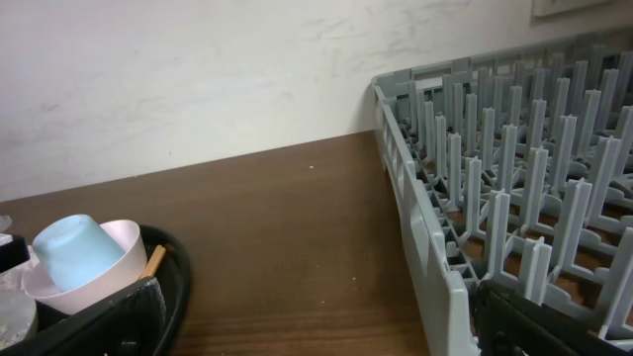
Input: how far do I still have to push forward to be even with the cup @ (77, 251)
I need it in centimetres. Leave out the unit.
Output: 19.2
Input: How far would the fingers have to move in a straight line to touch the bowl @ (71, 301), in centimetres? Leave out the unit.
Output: 34.0
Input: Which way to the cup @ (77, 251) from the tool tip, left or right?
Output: left
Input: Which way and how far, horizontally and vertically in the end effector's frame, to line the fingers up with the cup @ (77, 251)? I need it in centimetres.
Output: left by 24.4, down by 13.5
